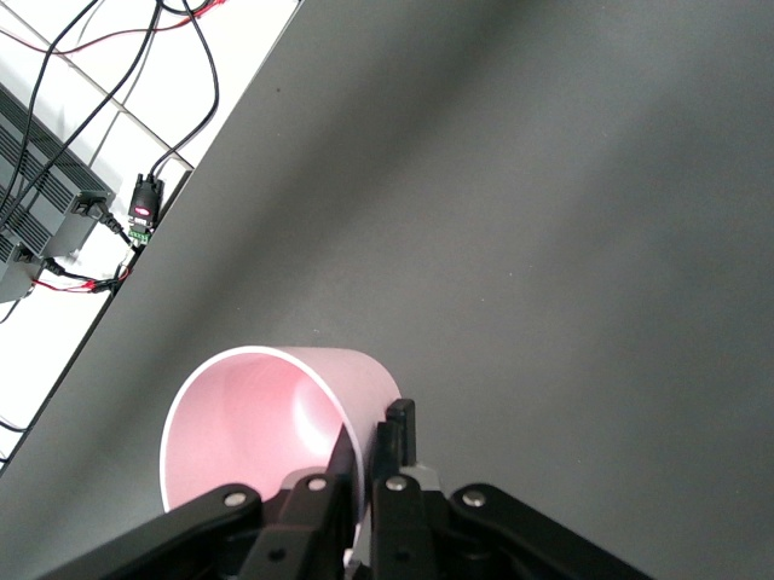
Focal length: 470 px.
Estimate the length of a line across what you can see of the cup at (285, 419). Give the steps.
Physical size ≈ 8.1 cm
Opposite edges: (162, 433), (386, 408)
Size in the image = sqrt((386 - 162)^2 + (433 - 408)^2) = 225 px
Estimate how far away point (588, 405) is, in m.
0.535
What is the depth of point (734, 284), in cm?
47.9
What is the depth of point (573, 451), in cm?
54.9
